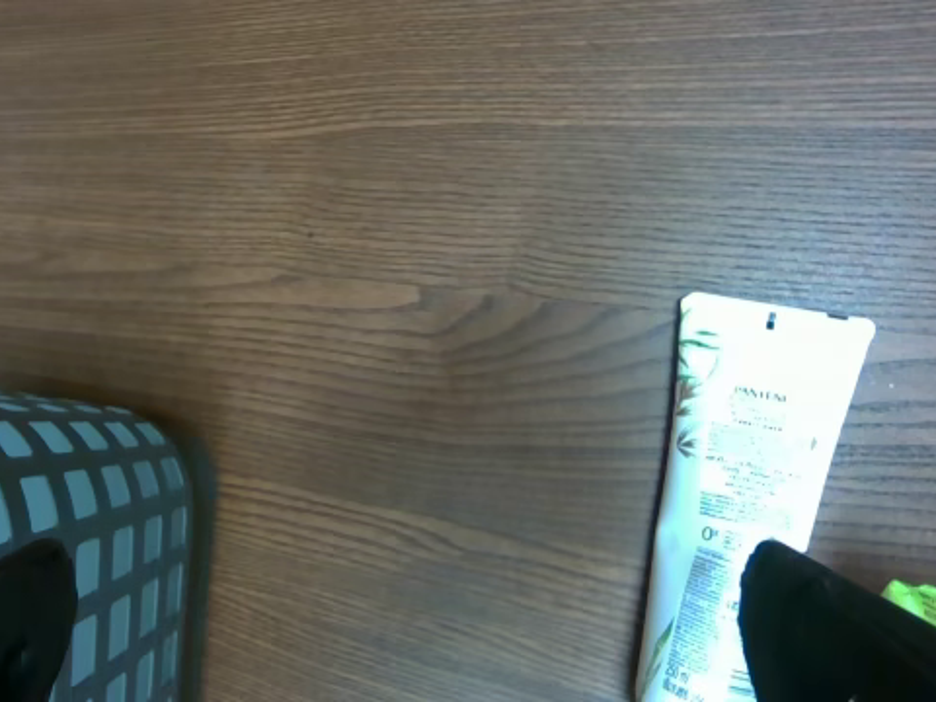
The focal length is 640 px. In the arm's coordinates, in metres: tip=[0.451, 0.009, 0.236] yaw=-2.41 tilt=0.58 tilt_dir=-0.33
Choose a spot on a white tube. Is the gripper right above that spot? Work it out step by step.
White tube: pixel (771, 359)
Spot straight below the gripper: (538, 439)
Gap right in the image ≈ 0.103 m
Gap up in the image ≈ 0.040 m
Image right, in the arm's axes = (cos(yaw), sin(yaw)) = (cos(-2.41), sin(-2.41)) = (-0.744, -0.668)
Image up, in the arm's axes = (-sin(yaw), cos(yaw)) = (0.668, -0.744)
Move = gap right × image right + gap up × image up = 0.103 × (-0.744, -0.668) + 0.040 × (0.668, -0.744) = (-0.050, -0.099) m
Target = tip + move = (0.451, 0.009) + (-0.050, -0.099) = (0.401, -0.090) m
Length of the move = √((-0.050)² + (-0.099)²) = 0.111 m
Lined up (within 0.02 m)? 0.111 ≥ 0.02, so no
